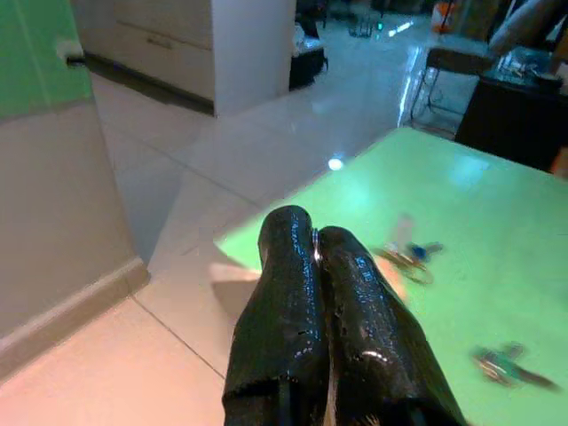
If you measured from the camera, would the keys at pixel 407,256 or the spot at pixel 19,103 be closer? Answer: The keys at pixel 407,256.
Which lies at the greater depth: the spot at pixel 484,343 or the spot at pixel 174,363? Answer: The spot at pixel 174,363.
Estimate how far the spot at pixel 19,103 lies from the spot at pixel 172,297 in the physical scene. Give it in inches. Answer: 22.7 inches.
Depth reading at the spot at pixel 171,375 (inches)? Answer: 32.5 inches.
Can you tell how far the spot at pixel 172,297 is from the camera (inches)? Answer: 38.4 inches.
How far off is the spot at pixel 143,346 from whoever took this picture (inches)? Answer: 34.3 inches.
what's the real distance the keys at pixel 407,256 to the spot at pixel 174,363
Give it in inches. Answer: 27.0 inches.
